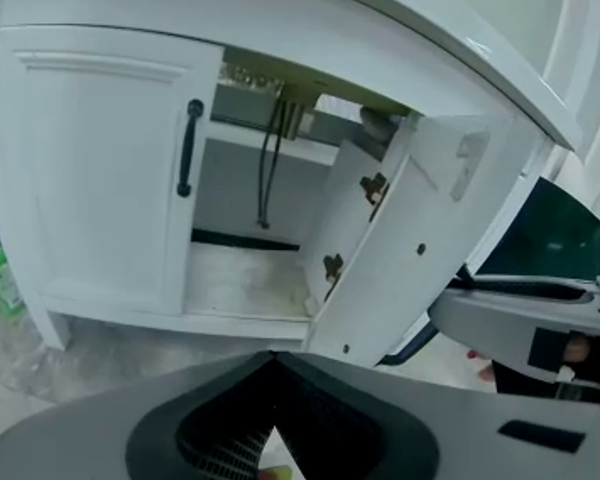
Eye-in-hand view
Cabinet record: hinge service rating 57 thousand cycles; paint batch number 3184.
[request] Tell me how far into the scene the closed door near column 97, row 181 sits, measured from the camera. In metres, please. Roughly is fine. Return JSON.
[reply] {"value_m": 0.27}
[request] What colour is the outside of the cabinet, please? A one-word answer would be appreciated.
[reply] White
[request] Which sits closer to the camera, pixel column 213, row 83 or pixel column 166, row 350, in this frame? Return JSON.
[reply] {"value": "pixel column 213, row 83"}
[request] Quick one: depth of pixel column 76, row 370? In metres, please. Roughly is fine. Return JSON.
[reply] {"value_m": 0.43}
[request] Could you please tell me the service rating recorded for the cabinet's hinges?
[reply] The hinges' recorded service rating is 57 thousand cycles.
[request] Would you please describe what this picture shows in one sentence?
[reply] A wide-angle view shows a white cabinet with its right door open, revealing a mostly empty interior with thin hoses hanging down, while grey and black gripper parts fill the bottom of the frame.
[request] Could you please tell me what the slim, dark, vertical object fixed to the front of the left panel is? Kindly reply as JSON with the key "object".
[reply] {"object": "door handle"}
